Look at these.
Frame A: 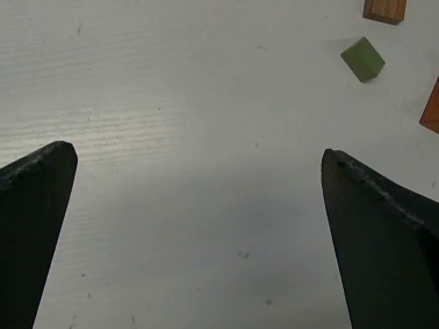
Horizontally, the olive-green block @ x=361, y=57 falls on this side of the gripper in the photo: right
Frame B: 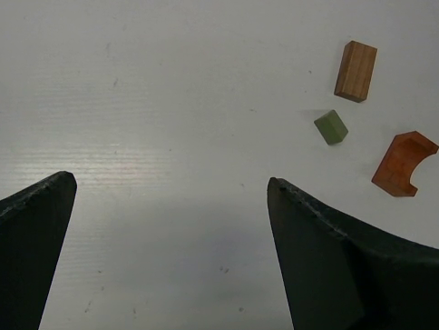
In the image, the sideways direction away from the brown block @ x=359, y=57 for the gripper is left.
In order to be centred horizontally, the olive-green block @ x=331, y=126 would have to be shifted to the left.
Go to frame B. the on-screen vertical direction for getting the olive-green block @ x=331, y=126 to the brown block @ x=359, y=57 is up
